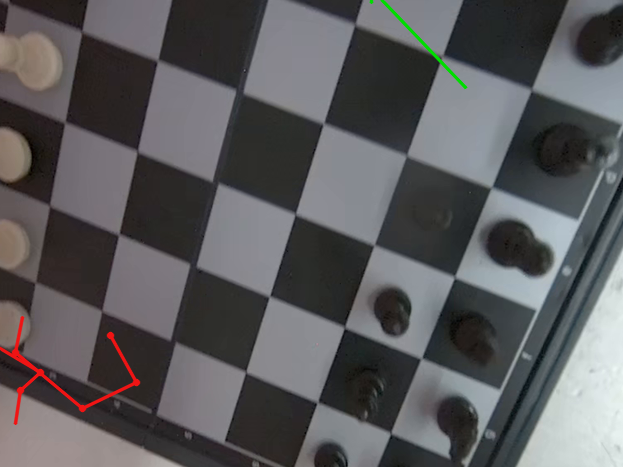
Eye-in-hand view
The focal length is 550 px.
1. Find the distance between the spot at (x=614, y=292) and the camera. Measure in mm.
The depth is 191 mm.
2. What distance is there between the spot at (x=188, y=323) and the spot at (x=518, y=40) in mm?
Approximately 132 mm.
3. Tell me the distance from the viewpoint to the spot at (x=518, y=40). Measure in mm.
It's 170 mm away.
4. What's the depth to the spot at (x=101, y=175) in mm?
192 mm, roughly.
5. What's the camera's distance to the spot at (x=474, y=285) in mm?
About 177 mm.
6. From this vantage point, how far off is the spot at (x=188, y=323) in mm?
I'd say 192 mm.
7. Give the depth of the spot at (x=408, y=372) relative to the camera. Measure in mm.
Somewhere near 183 mm.
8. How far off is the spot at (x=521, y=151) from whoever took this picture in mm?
That's 172 mm.
